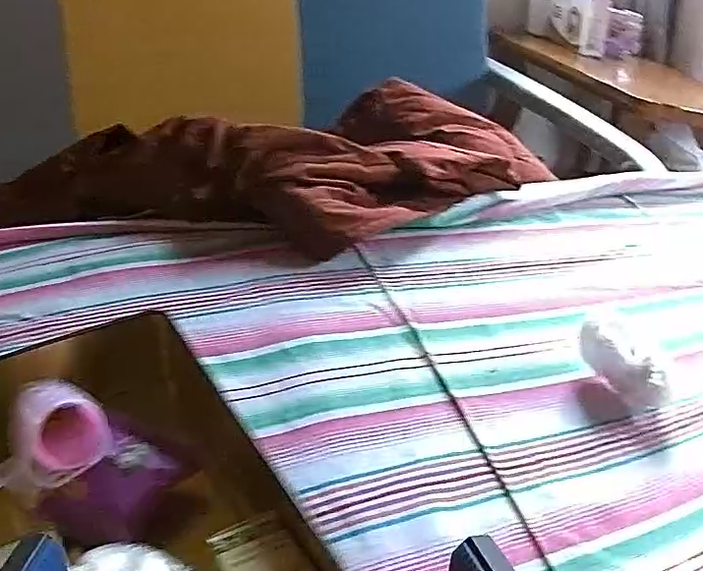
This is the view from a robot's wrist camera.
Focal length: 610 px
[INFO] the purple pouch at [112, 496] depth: 23.6 cm
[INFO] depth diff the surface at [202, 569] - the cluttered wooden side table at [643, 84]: -91.7 cm
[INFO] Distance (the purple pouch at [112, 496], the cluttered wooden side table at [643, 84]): 129.8 cm
